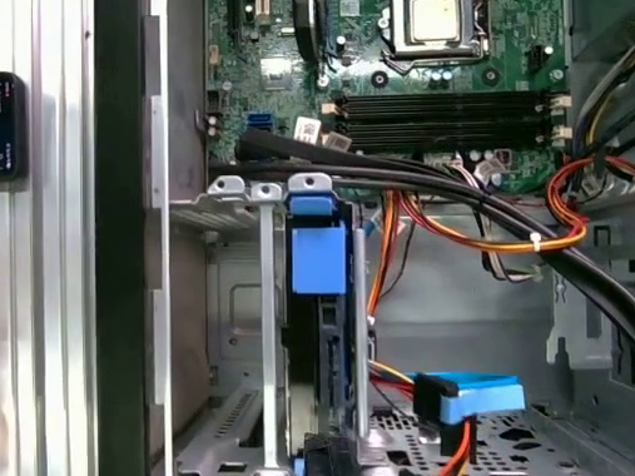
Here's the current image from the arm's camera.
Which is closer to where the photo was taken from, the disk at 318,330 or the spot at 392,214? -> disk at 318,330
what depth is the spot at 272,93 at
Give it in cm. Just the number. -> 34.6
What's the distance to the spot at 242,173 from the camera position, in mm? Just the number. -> 289
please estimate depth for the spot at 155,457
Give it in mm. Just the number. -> 185
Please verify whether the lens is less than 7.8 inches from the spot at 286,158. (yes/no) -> No.
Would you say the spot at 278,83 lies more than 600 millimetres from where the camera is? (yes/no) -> No.
